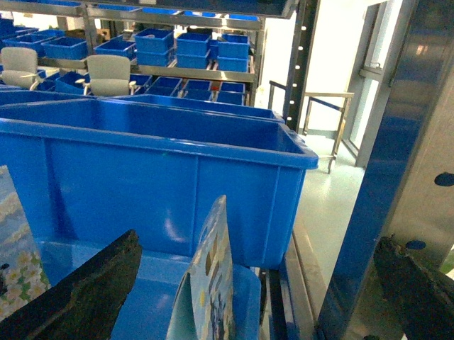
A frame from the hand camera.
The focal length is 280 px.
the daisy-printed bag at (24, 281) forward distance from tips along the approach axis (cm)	12.1
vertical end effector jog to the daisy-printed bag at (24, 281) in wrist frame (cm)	down by 17.6
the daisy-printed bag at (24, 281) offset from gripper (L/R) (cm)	left by 23.2
